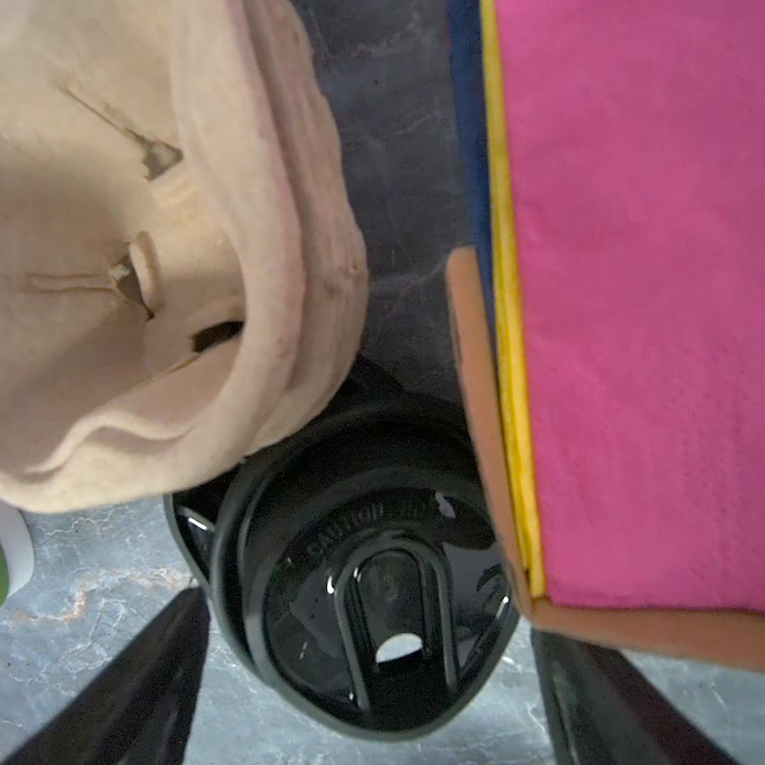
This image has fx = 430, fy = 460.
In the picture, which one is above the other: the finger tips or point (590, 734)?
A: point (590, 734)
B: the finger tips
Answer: B
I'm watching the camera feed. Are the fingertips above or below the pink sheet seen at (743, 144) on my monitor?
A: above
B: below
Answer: B
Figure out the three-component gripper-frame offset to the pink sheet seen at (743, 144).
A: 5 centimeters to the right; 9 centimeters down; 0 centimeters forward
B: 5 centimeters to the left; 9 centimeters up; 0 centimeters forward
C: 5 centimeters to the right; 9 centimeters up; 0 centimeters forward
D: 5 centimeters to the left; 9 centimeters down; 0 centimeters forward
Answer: C
